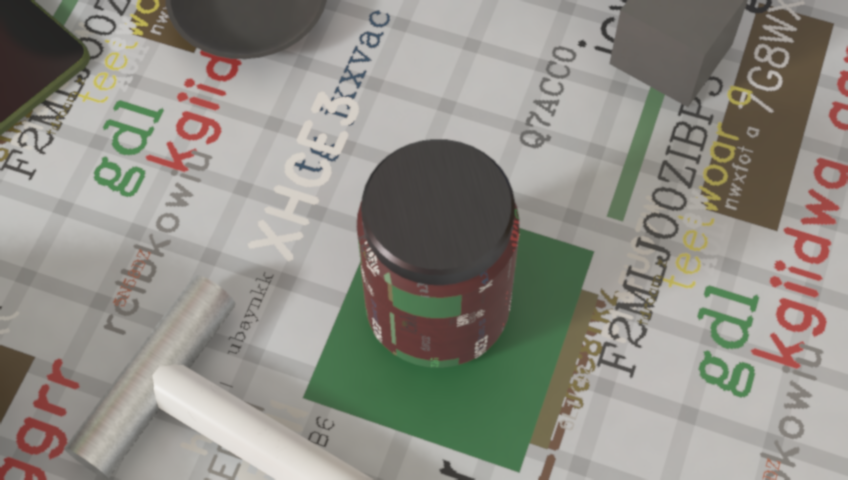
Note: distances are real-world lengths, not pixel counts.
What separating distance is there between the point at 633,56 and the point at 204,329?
0.287 meters

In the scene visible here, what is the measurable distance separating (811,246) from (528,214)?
0.155m

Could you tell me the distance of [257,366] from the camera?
0.704m

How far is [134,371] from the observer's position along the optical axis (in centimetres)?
67.5

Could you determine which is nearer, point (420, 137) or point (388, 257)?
point (388, 257)

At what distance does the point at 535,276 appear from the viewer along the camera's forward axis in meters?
0.725

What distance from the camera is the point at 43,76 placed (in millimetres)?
775

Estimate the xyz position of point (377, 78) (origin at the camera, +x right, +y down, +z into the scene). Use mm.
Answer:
(-27, -94, 783)

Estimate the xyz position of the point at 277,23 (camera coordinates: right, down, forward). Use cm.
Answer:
(-8.7, -12.8, 79.5)

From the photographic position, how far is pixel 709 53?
0.736 meters

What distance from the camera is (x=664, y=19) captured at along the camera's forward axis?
2.412 feet

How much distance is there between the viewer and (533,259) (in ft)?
2.395

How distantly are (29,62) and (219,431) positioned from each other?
0.860ft

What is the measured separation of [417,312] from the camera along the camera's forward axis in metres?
0.635

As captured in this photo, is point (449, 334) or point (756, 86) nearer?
point (449, 334)

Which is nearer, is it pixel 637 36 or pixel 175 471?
pixel 175 471

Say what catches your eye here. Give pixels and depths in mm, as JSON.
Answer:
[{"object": "cube", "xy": [675, 42], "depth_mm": 731}, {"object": "jar", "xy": [438, 251], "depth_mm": 604}]

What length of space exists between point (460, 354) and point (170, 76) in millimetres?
248
